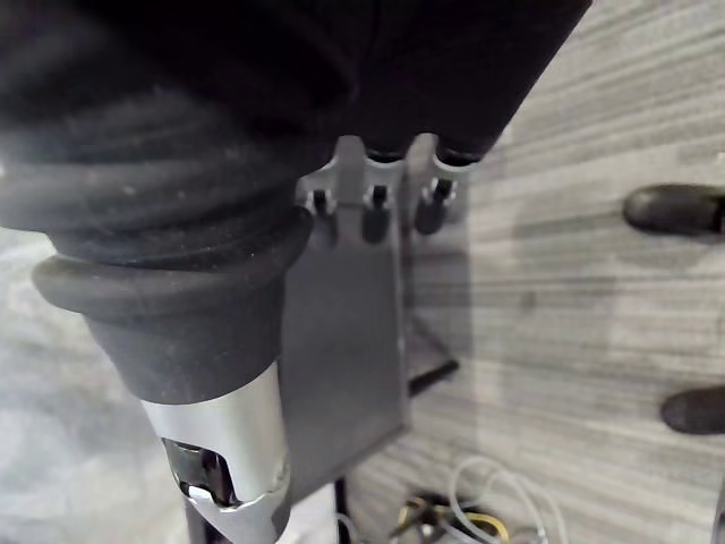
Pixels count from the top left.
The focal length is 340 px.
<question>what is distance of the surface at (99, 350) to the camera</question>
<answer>Approximately 26.9 cm.</answer>
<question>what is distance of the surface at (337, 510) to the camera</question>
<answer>Approximately 103.6 cm.</answer>
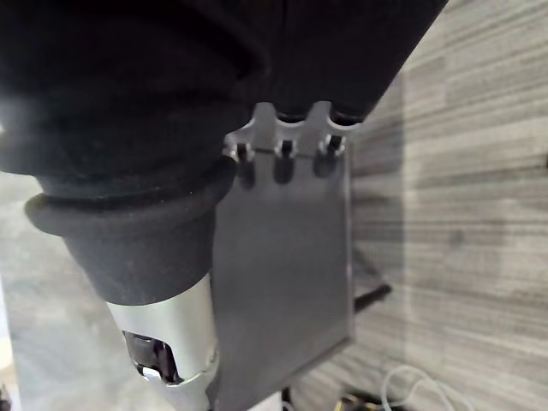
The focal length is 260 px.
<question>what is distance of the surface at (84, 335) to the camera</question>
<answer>Approximately 23.1 cm.</answer>
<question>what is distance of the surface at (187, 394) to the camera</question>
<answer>Approximately 7.7 cm.</answer>
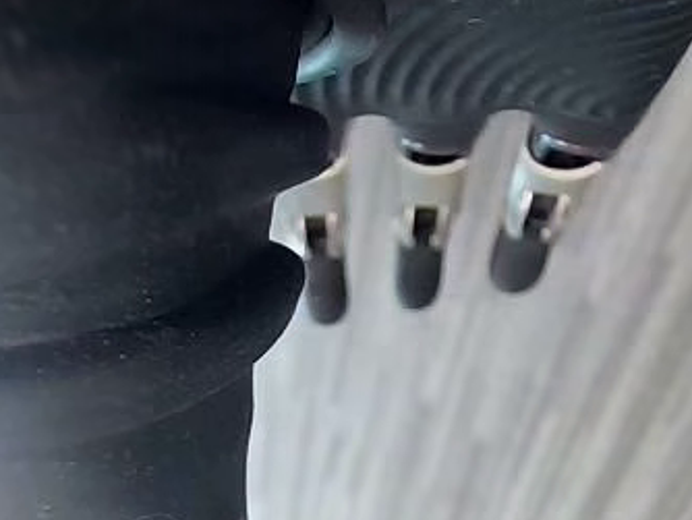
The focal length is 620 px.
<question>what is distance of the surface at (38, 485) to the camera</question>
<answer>Approximately 6.2 cm.</answer>
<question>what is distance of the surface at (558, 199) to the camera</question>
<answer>Approximately 14.6 cm.</answer>
